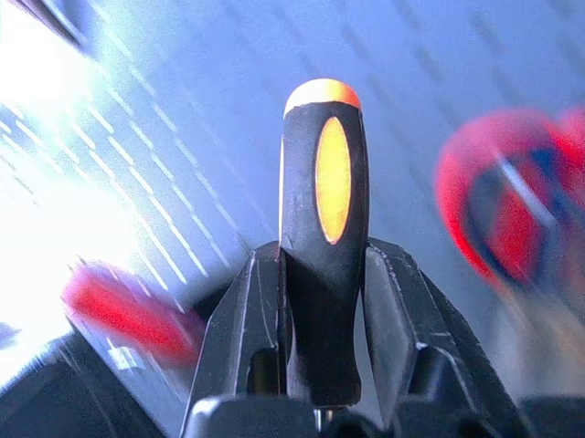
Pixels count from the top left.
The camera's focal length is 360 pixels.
[request] Which object has the greater depth, point [212, 37] or the orange-and-black screwdriver at pixel [322, 227]?
[reply] Farther: point [212, 37]
[request] At what distance from the camera does point [66, 44] appear? A rough figure will do.
[reply] The depth is 23 centimetres.
[request] What is the distance between the orange-and-black screwdriver at pixel [322, 227] and point [467, 264], measured point to point? A rough figure will do.
[reply] About 14 centimetres.
[request] depth of point [230, 52]
A rough figure will do.
[reply] 20 centimetres, roughly.
[request] Which one's further back, point [467, 264] or point [256, 369]?
[reply] It would be point [467, 264].
